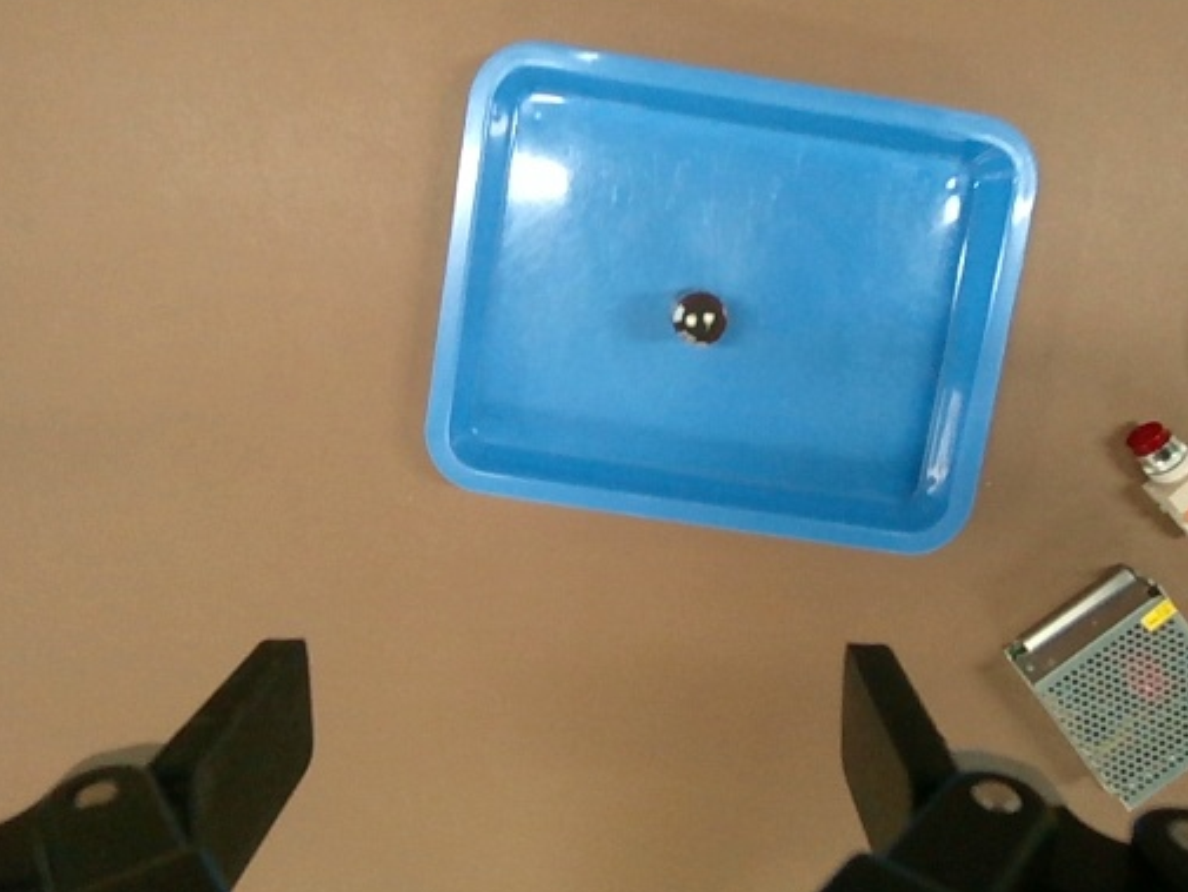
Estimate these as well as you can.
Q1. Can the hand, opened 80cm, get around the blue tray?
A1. Yes.

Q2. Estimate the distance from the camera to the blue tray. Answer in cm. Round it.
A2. 56

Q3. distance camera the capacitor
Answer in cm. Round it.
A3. 52

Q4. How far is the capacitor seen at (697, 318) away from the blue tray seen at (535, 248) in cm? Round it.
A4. 11

